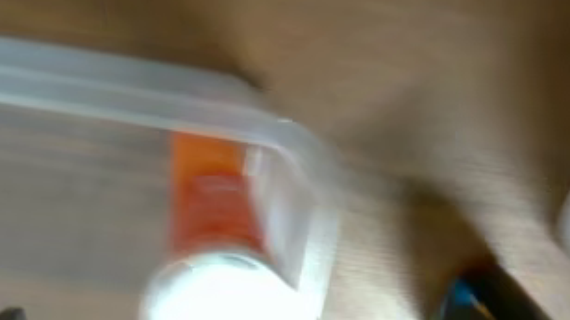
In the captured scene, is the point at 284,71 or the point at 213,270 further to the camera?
the point at 284,71

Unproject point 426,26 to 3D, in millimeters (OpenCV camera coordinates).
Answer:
(58, -55, 254)

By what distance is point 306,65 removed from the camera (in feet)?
0.833

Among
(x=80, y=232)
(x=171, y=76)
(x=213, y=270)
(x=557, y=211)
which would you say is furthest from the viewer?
(x=557, y=211)

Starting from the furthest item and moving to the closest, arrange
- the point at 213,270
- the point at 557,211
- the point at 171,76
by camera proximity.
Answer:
the point at 557,211, the point at 171,76, the point at 213,270

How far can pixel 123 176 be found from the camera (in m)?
0.263

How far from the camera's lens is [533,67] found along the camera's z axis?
0.871 ft

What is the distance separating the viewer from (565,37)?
26.2cm

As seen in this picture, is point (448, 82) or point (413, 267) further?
point (413, 267)

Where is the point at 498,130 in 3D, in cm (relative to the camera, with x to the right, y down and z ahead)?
(9.2, -1.3, 27.4)

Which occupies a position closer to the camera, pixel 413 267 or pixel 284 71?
pixel 284 71

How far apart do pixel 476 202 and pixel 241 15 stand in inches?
5.38

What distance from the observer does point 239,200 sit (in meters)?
0.159

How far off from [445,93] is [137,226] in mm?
148

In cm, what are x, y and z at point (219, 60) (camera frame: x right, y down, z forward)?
(-2.8, -4.2, 24.9)

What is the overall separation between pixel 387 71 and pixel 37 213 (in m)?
0.168

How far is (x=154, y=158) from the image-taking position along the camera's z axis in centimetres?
26.2

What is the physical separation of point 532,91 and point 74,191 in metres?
0.204

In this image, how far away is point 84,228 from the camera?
0.270 meters

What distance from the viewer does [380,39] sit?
0.832 ft

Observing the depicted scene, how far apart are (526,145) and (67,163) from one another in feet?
0.666

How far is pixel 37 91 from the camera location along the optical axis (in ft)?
0.804
